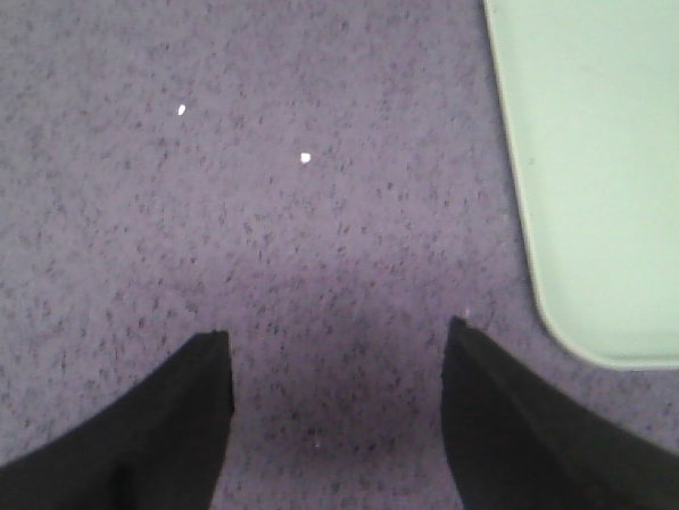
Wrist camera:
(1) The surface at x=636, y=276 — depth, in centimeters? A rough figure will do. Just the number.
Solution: 29
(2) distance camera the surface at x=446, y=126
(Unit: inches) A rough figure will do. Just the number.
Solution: 12
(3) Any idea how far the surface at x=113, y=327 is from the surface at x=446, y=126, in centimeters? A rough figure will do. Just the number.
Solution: 20
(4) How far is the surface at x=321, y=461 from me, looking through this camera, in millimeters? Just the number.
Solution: 248
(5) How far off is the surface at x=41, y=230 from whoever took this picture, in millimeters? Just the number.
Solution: 277
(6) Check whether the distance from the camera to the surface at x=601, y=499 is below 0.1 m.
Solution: yes
